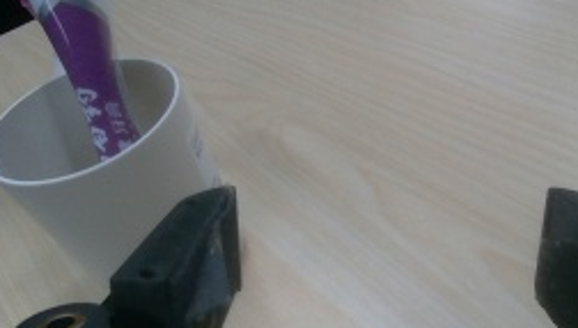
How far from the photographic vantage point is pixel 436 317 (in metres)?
0.206

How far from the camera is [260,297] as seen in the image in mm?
235

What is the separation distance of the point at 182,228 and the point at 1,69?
0.467 meters

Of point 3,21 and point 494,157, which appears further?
point 3,21

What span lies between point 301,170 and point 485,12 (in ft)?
0.664

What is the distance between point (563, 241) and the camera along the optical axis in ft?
0.279

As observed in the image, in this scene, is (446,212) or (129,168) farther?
(446,212)

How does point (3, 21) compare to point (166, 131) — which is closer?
point (166, 131)

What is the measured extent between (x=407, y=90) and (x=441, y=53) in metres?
0.047

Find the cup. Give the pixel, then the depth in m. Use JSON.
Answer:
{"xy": [122, 196], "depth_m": 0.186}

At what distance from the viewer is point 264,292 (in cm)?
23.7

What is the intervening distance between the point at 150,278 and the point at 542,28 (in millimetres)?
354

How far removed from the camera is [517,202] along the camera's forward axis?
9.35 inches

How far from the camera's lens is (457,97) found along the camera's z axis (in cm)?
30.7

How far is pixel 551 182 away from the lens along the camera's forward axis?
0.242 metres

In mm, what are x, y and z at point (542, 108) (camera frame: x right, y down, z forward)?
(150, -33, 281)

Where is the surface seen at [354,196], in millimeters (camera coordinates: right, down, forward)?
(36, 17, 267)

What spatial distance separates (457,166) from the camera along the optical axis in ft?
0.868
